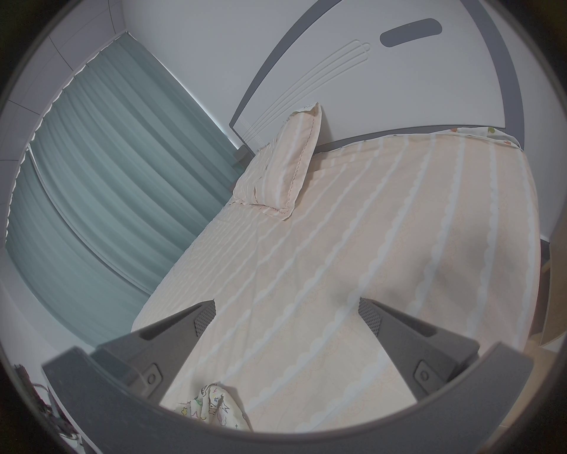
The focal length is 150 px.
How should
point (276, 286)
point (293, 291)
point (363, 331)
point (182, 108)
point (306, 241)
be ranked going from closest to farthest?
point (363, 331)
point (293, 291)
point (276, 286)
point (306, 241)
point (182, 108)

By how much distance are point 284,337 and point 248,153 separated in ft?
4.477

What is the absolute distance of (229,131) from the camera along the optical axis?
1204mm

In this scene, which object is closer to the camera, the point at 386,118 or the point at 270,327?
the point at 270,327

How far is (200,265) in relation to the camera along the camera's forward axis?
2.131ft

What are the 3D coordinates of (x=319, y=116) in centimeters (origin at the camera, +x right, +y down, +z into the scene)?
(12.7, -39.6, 46.4)

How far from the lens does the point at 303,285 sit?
10.27 inches

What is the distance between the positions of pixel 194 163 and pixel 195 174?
107mm

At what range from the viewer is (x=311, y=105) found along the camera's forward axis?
0.457m

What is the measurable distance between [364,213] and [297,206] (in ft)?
0.692

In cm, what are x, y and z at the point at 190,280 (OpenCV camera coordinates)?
(-42.3, 24.2, 61.2)

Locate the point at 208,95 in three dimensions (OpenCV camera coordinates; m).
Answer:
(-0.580, -1.020, 0.883)

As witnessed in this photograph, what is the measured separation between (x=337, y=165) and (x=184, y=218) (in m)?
1.402

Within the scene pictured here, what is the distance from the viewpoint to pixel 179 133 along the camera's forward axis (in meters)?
1.113

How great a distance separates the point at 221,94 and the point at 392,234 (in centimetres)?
121.6

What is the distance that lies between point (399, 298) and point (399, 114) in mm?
456

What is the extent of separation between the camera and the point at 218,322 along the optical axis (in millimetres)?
320

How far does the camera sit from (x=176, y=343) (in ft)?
0.166

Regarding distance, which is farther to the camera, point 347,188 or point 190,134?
point 190,134

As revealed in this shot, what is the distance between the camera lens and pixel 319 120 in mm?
466

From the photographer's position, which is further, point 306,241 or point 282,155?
point 282,155

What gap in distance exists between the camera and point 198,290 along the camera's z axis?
0.498 meters

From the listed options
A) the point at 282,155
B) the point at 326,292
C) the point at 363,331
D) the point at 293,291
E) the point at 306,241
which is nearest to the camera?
the point at 363,331
